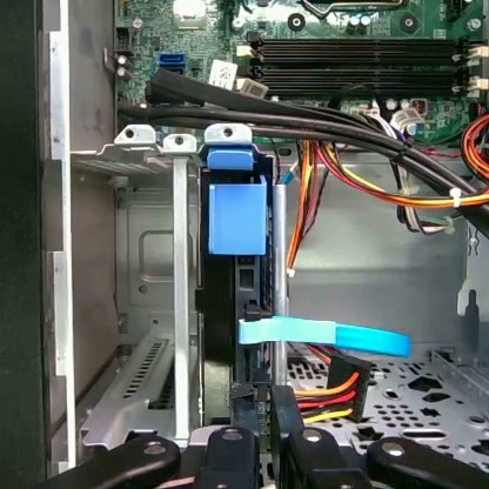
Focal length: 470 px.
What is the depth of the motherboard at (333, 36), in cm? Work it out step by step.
Actual size ≈ 24.2 cm
Edges: (118, 36), (482, 36)
Size in pixels = 482 − 118 = 364 px
Distance from the camera = focal length × actual size ÷ size in pixels = 470 × 24.2 ÷ 364 = 31.2 cm
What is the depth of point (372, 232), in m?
0.33
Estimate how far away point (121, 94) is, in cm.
30.7
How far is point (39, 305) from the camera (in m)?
0.16
